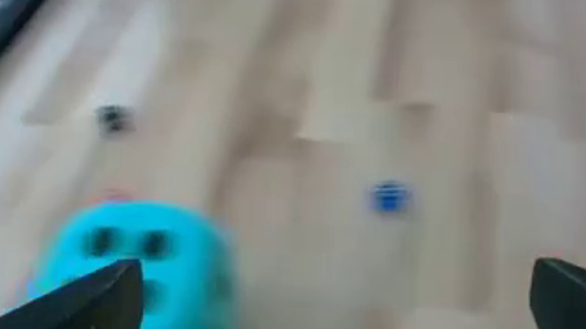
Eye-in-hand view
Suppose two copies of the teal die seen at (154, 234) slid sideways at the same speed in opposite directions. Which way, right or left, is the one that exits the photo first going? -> left
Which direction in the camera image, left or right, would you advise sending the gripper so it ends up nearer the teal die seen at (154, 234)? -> left
